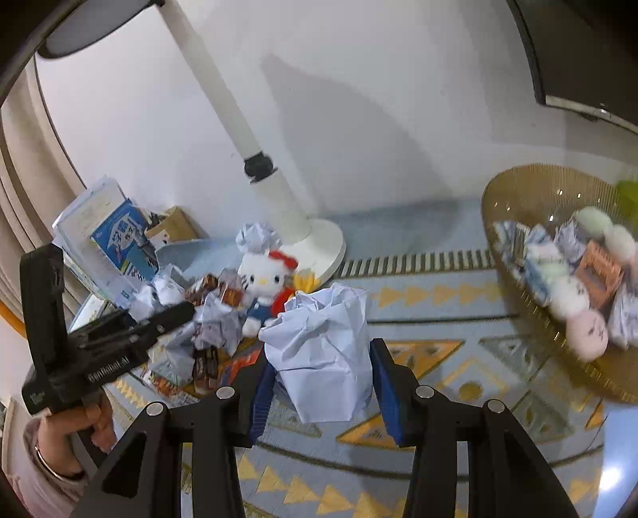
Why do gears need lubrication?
Lubrication reduces friction and wear between the gear teeth and helps carry away heat.

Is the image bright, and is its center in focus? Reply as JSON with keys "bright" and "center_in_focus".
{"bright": true, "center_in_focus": true}

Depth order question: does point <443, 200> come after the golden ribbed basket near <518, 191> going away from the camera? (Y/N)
Y.

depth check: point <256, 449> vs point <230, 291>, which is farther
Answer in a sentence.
From the camera's viewpoint, the farther of point <256, 449> and point <230, 291> is point <230, 291>.

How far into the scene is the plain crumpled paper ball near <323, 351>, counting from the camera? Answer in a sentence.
The plain crumpled paper ball near <323, 351> is at a depth of 3.5 inches.

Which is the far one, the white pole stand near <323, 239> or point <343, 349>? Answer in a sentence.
Between the white pole stand near <323, 239> and point <343, 349>, the more distant from the lens is the white pole stand near <323, 239>.

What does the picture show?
A black gripper holds a crumpled piece of white paper above a patterned tablecloth, with a small white cat toy, wrappers, a golden bowl and another hand-held black device around it.

